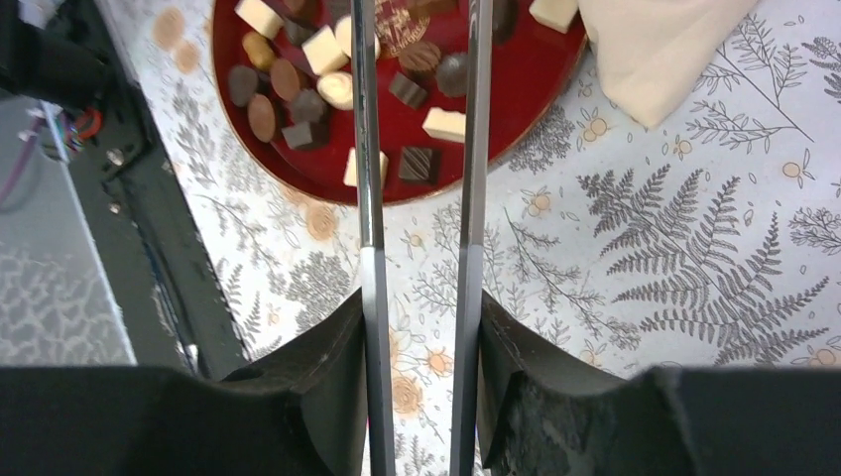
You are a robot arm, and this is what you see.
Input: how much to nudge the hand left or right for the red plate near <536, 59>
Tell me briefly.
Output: Maybe 7 cm right.
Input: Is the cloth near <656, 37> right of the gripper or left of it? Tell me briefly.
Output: Easy: right.
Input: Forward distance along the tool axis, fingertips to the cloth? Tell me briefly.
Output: Approx. 15 cm.
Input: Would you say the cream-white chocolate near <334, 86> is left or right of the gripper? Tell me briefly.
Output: It's left for the cream-white chocolate near <334, 86>.
